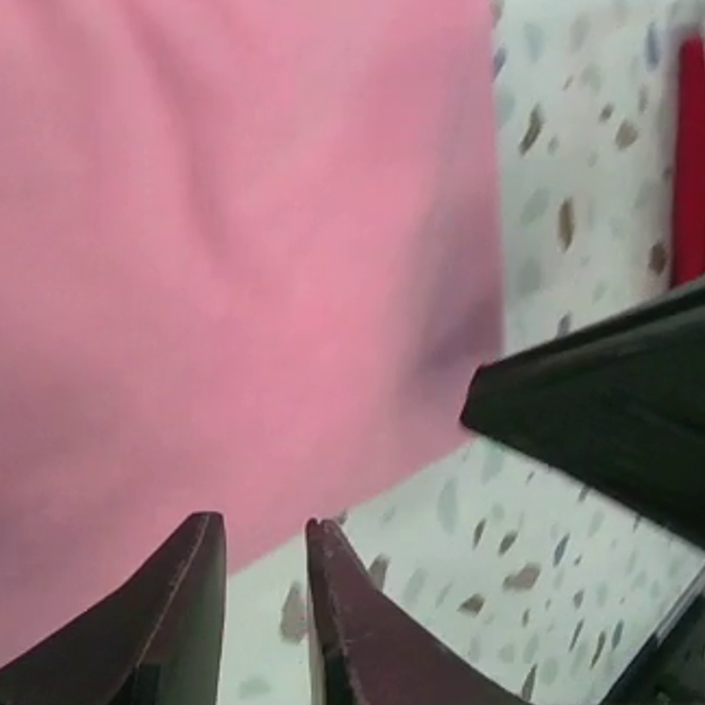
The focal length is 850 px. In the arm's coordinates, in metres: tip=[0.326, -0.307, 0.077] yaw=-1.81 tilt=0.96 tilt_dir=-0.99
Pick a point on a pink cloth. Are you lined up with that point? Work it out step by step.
Pink cloth: at (46, 216)
Spot straight below the gripper: (63, 454)
Error right in the image ≈ -0.002 m
Error up in the image ≈ 0.054 m
Image right, in the arm's axes = (cos(yaw), sin(yaw)) = (cos(-1.81), sin(-1.81)) = (-0.237, -0.972)
Image up, in the arm's axes = (-sin(yaw), cos(yaw)) = (0.972, -0.237)
Move = error right * image right + error up * image up = -0.002 * (-0.237, -0.972) + 0.054 * (0.972, -0.237) = (0.053, -0.011) m
New position = tip + move = (0.326, -0.307) + (0.053, -0.011) = (0.379, -0.318) m
Distance to move = sqrt(0.053^2 + (-0.011)^2) = 0.054 m
Lined up (within 0.02 m)? 0.054 >= 0.02, so no
